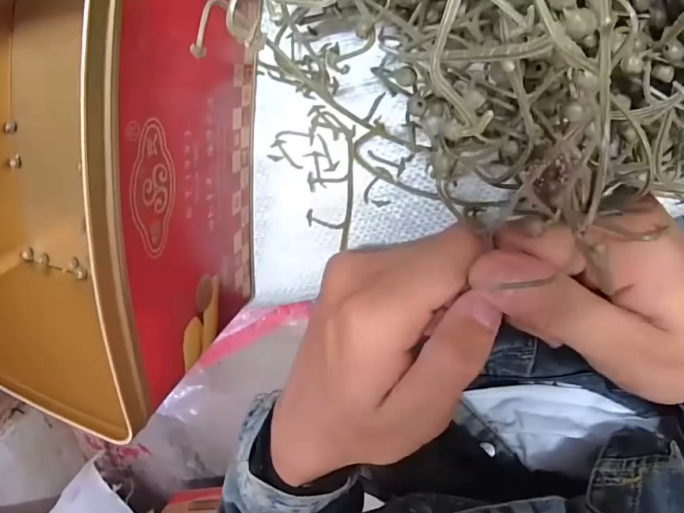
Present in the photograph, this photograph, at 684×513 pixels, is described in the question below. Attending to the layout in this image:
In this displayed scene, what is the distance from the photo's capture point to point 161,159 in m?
0.15

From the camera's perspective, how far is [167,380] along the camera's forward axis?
180mm

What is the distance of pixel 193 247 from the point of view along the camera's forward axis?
18.8 centimetres

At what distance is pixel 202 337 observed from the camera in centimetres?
20.7

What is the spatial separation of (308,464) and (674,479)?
213 millimetres

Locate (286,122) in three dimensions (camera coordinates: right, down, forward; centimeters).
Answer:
(-2.7, -6.3, 22.5)

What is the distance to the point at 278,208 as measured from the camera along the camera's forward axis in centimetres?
24.3

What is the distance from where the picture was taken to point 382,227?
0.24 metres

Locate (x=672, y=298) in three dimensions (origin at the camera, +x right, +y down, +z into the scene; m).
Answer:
(0.109, 0.017, 0.136)

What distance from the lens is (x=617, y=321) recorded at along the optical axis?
5.59 inches

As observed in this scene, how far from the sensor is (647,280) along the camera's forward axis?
136 mm

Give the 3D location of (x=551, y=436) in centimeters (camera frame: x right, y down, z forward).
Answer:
(15.9, 14.6, 33.8)

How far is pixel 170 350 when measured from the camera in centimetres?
18.0
